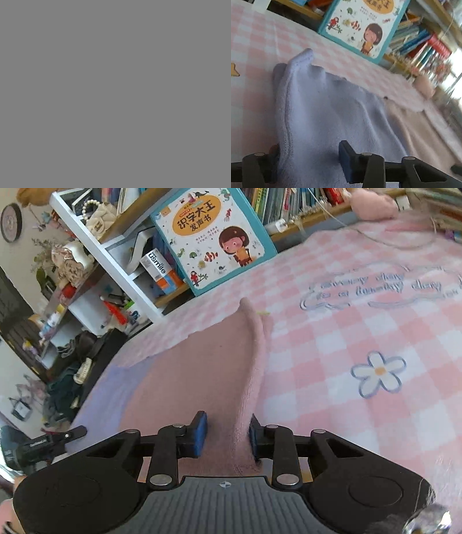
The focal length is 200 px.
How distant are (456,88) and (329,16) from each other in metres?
0.766

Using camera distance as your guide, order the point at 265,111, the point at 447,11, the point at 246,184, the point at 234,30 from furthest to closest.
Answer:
the point at 447,11, the point at 234,30, the point at 265,111, the point at 246,184

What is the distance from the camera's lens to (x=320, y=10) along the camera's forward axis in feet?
1.730

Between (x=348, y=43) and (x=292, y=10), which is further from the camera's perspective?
(x=348, y=43)

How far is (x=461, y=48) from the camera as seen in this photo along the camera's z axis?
3.015 feet

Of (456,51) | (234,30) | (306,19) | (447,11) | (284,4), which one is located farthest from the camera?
(456,51)

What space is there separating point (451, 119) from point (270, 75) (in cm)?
72.5

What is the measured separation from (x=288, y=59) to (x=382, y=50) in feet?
1.371

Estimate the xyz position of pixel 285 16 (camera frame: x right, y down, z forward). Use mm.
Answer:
(-166, -220, 507)

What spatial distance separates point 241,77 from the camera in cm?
19.8

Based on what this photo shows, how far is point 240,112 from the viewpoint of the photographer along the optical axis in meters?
0.162

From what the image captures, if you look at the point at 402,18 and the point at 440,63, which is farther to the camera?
the point at 440,63

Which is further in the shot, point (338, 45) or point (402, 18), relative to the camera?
point (402, 18)

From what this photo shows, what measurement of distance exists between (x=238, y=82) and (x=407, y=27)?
2.280ft

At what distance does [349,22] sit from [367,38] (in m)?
0.078

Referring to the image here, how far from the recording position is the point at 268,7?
0.461 meters

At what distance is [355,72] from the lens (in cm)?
45.4

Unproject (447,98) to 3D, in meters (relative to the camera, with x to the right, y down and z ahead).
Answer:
(0.469, 0.019, 0.820)

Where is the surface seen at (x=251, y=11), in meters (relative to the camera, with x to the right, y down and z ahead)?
(-0.207, -0.190, 0.378)

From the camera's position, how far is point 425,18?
2.809ft

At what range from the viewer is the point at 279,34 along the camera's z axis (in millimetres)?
360

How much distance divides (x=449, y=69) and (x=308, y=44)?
2.565 ft

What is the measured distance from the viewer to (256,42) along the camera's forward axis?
0.923ft
